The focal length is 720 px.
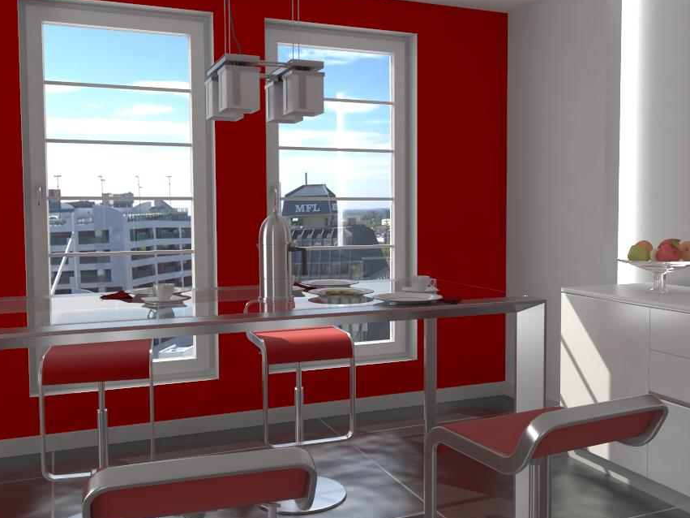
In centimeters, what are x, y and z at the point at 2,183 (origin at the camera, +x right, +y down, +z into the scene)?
(-176, -39, 375)

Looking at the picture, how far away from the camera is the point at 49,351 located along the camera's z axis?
280cm

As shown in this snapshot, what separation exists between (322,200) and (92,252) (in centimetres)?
139

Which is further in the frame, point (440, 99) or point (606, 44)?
point (440, 99)

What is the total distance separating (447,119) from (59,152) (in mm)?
2367

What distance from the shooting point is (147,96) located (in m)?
4.10

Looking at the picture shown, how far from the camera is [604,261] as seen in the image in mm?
4041

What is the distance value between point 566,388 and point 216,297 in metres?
2.09

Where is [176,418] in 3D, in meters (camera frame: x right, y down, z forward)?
(-0.96, 0.91, 4.15)

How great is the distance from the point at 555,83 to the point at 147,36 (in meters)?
2.43

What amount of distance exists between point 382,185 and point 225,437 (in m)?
1.84

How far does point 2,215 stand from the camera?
376 cm

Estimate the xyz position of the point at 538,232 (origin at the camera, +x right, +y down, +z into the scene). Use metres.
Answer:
(1.24, -0.17, 4.57)

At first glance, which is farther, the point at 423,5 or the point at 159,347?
the point at 423,5

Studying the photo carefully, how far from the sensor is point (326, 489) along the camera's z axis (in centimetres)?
329

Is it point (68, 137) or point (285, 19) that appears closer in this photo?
point (68, 137)

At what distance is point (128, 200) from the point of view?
4.10 m

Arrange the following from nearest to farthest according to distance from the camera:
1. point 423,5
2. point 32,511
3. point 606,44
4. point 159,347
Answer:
point 32,511
point 606,44
point 159,347
point 423,5

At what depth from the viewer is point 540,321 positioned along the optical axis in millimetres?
2243

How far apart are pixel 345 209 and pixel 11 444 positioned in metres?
2.29

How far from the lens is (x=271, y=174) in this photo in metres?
4.38

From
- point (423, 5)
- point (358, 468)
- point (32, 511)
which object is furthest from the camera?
point (423, 5)

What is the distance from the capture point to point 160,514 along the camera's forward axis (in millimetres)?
1294
